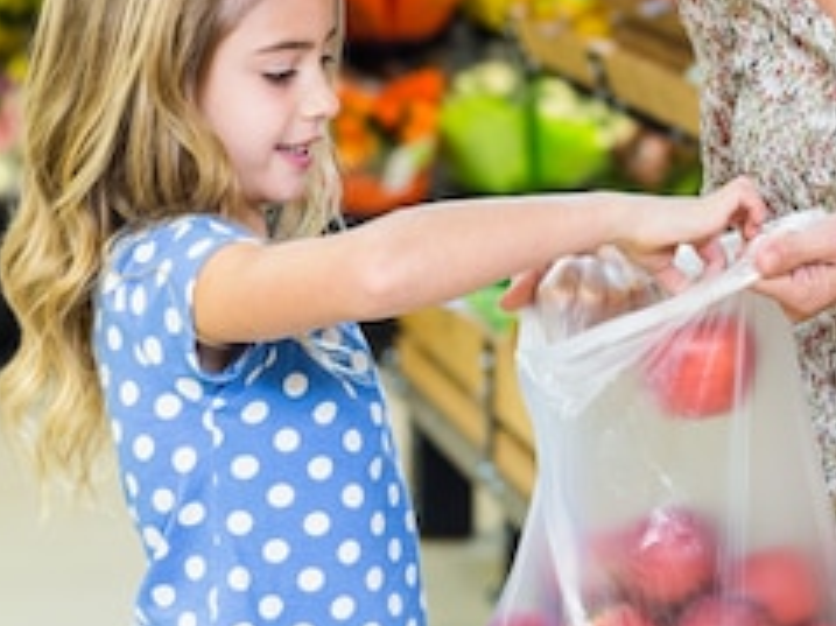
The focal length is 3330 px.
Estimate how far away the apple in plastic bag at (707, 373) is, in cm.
222.3
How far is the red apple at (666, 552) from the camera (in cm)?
223.0
